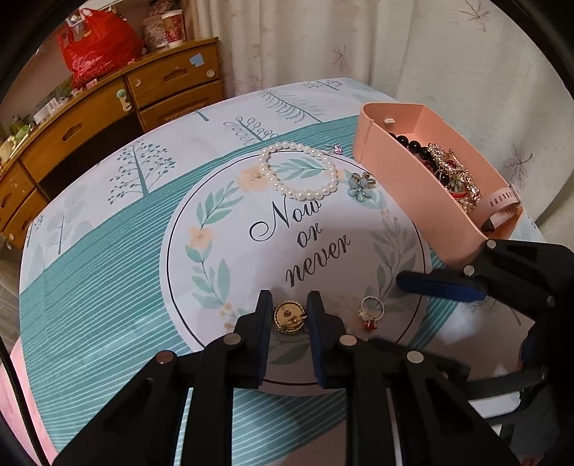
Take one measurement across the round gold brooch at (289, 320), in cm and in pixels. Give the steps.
Real span ≈ 2.0 cm
Opposite edges: (289, 300), (289, 333)
Span in pixels = 333 - 300 = 33 px
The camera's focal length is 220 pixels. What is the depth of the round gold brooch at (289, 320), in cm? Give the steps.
Depth = focal length * real span / span in pixels = 220 * 2.0 / 33 = 13.3 cm
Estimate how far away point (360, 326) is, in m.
0.12
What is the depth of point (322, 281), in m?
0.14
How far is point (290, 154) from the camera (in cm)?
20.3
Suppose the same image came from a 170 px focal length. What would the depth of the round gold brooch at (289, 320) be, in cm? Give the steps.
Depth = focal length * real span / span in pixels = 170 * 2.0 / 33 = 10.3 cm
